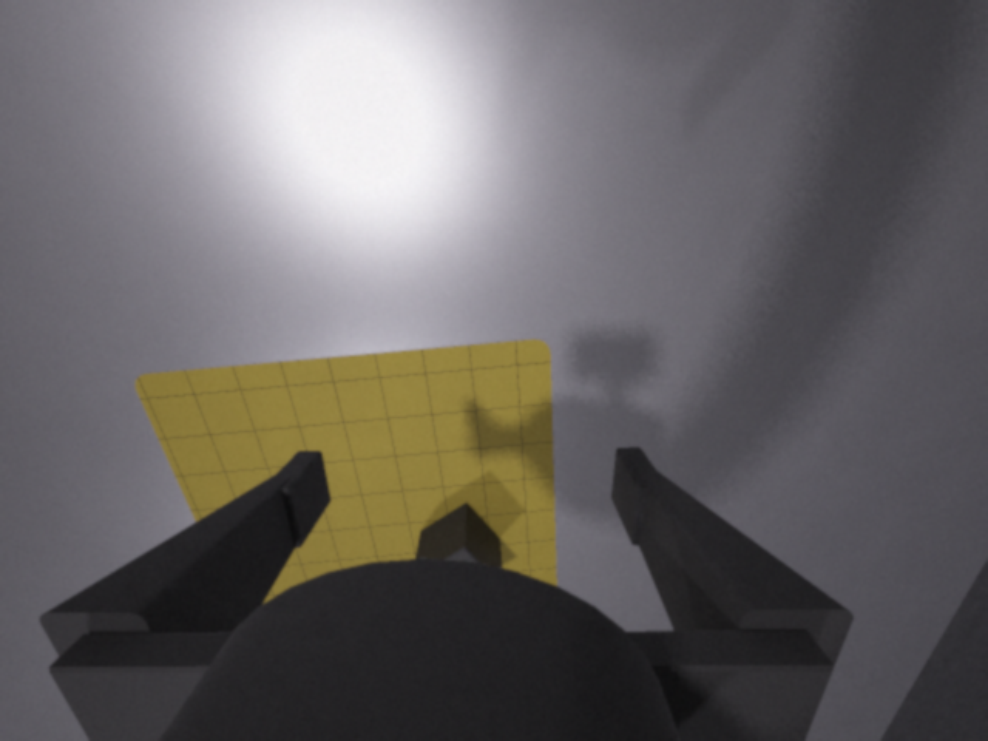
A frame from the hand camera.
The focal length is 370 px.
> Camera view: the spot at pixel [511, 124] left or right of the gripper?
right
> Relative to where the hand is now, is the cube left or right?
left
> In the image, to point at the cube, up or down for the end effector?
down
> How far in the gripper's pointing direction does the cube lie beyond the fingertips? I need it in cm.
12.6
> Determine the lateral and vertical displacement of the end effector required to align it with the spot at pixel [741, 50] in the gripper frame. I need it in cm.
right by 15.2 and up by 17.8
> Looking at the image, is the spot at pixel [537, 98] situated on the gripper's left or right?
right
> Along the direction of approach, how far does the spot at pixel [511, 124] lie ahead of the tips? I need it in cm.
16.0
